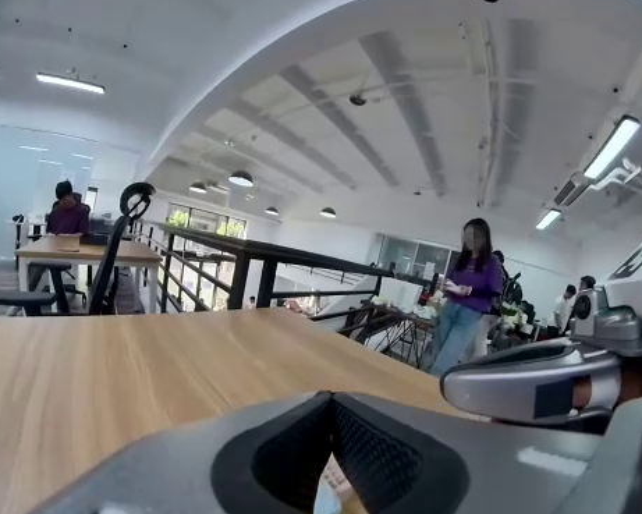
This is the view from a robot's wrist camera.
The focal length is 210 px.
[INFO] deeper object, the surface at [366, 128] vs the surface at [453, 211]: The surface at [453, 211]
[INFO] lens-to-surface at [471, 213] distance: 16.1 ft
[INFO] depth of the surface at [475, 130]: 9.0 ft
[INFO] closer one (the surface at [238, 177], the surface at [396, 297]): The surface at [396, 297]
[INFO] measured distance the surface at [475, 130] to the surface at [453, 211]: 8.9 ft
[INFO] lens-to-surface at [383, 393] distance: 1.3 ft
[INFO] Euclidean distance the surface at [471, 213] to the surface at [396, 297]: 16.2 ft
